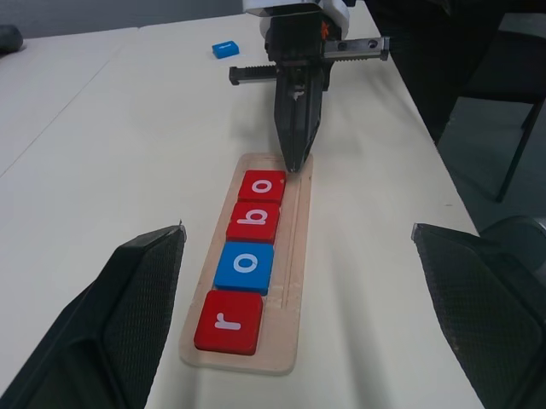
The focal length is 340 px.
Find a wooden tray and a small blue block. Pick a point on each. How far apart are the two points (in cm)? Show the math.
Wooden tray: pixel (274, 358), depth ≈ 15.9 cm
Small blue block: pixel (243, 270), depth ≈ 18.9 cm
Difference across the image ≈ 4.0 cm
Depth difference = 18.9 - 15.9 = 3.0 cm
Straight-line distance = √(difference across the image² + depth difference²) = √(4.0² + 3.0²) = 5.0 cm
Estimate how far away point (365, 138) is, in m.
0.283
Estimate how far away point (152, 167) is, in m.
0.285
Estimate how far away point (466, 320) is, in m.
0.078
